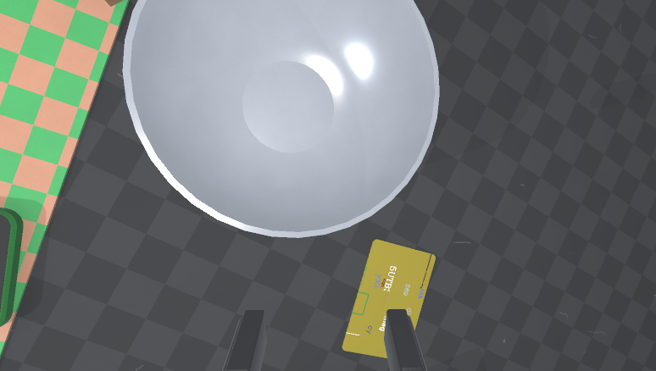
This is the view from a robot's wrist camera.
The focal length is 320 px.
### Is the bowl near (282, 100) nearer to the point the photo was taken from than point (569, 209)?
Yep.

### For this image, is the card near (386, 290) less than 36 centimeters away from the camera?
Yep.

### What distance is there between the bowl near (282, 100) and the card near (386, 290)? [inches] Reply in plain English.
The card near (386, 290) lies at a distance from the bowl near (282, 100) of about 6.2 inches.

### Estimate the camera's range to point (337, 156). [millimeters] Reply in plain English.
The z-distance from the camera to point (337, 156) is 220 millimeters.

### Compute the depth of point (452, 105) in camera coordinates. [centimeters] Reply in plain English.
The distance from the camera to point (452, 105) is 24.5 centimeters.

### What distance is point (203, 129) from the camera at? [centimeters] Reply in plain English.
Point (203, 129) lies at roughly 19.5 centimeters from the camera.

